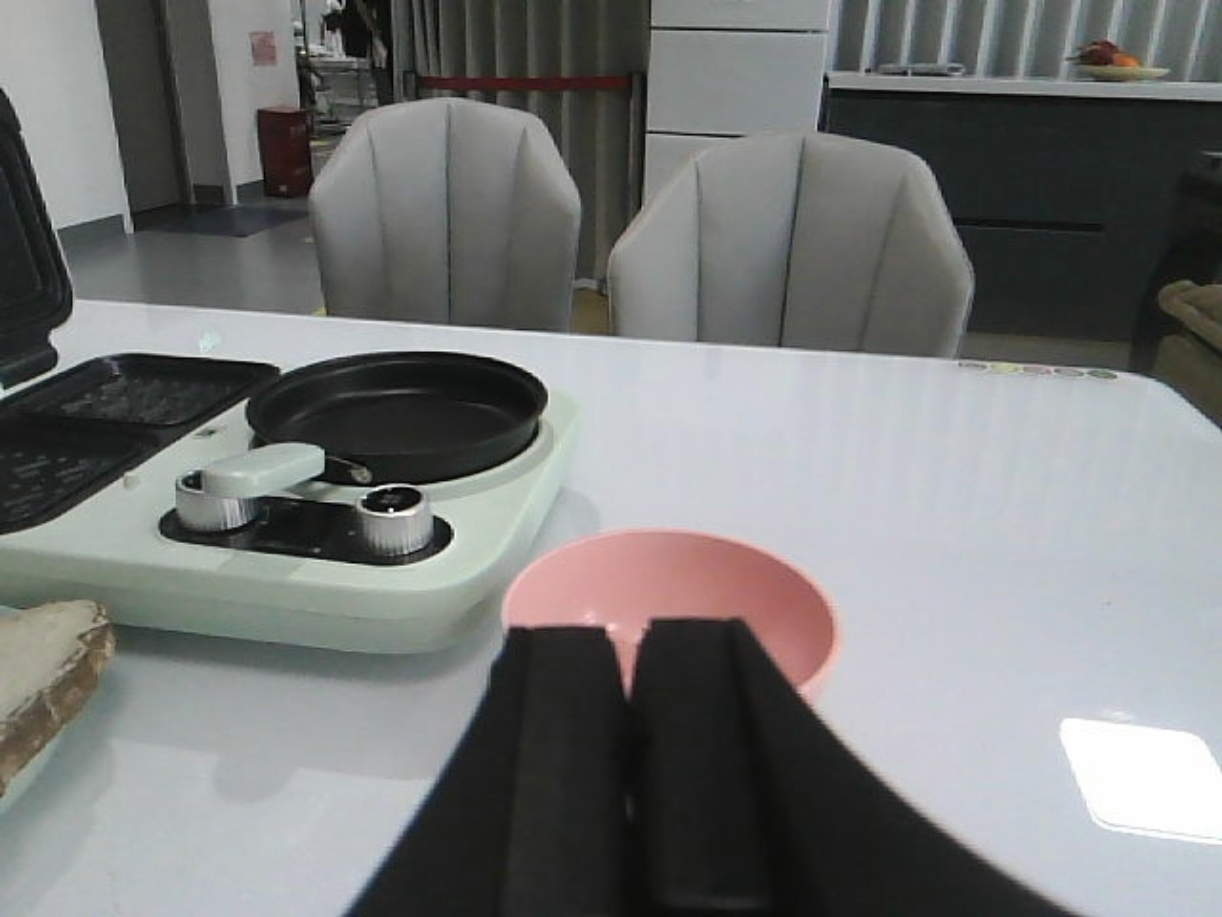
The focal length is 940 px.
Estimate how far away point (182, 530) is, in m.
0.42
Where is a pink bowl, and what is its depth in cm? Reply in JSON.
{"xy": [613, 581], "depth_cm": 42.3}
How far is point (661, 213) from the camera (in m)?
1.29
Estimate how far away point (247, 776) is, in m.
0.36
